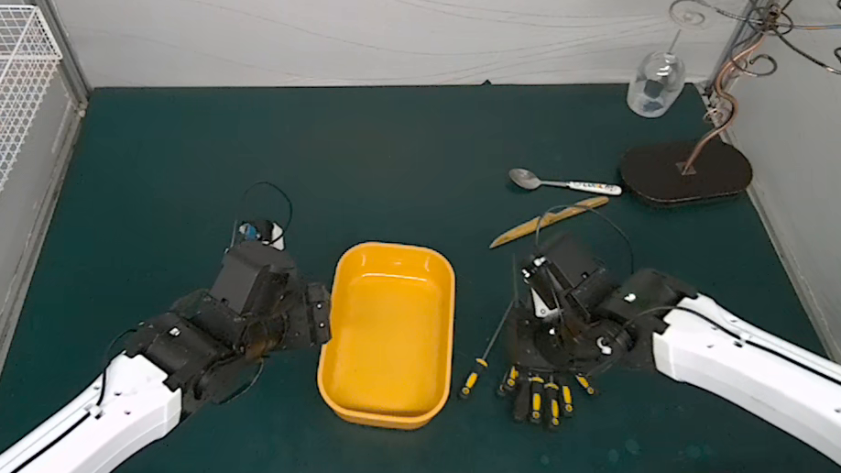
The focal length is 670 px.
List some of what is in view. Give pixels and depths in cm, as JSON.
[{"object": "spoon with white cartoon handle", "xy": [517, 176], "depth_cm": 109.5}]
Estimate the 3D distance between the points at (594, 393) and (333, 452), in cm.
34.4
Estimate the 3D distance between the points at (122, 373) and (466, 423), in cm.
47.9
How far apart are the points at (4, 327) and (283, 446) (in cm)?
47.1
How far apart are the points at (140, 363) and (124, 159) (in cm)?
63.4
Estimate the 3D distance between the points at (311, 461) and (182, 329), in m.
0.340
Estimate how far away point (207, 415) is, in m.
0.578
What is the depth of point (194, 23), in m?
1.152
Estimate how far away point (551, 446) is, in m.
0.843
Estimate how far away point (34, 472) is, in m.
0.458
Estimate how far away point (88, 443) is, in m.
0.487
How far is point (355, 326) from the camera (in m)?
0.928
